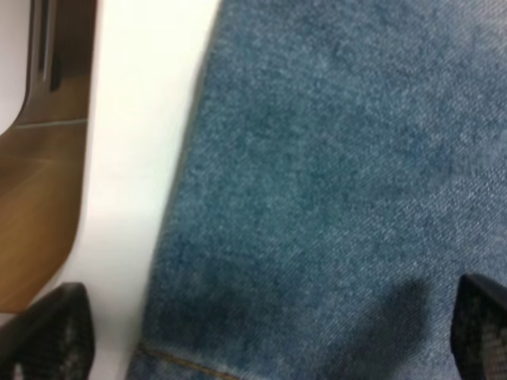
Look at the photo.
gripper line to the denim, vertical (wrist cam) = up: 2.7 centimetres
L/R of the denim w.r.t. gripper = right
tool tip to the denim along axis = 1.4 centimetres
